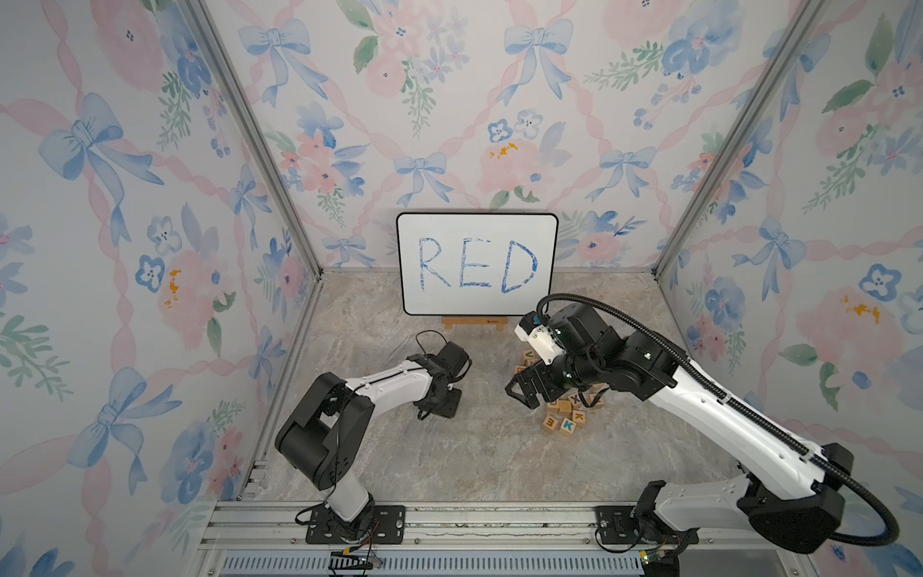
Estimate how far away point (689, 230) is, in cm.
110.0
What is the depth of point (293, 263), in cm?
115.0
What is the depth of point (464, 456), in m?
0.853
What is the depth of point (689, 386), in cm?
44.1
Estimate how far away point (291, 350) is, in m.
1.089
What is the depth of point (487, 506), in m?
0.790
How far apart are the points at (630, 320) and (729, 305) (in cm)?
69.0
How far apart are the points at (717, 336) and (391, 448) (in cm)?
92.2
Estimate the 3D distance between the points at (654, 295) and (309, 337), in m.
1.097
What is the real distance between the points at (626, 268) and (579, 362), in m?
0.847
